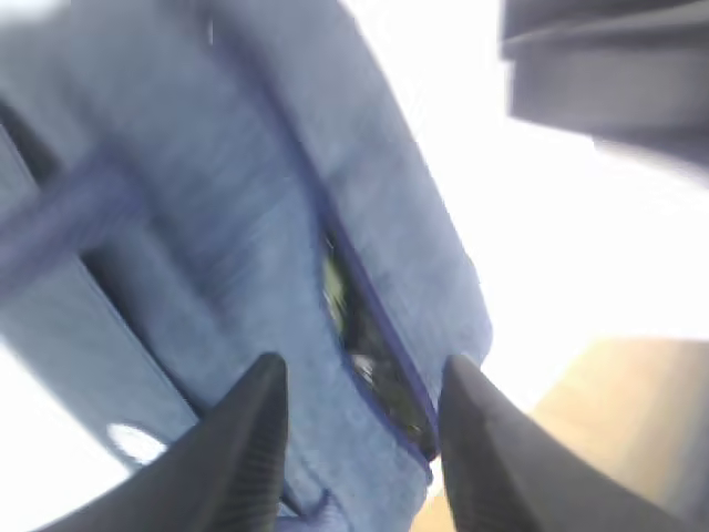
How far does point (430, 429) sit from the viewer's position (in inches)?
7.76

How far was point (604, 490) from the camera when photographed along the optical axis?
6.9cm

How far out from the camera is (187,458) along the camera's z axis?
0.257ft

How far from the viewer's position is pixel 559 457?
3.06 inches

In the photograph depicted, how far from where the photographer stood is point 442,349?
198 millimetres

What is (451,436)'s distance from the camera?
106mm

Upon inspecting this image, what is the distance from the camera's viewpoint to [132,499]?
0.068 m

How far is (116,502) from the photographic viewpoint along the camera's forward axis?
2.65 inches

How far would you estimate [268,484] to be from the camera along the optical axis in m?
0.098
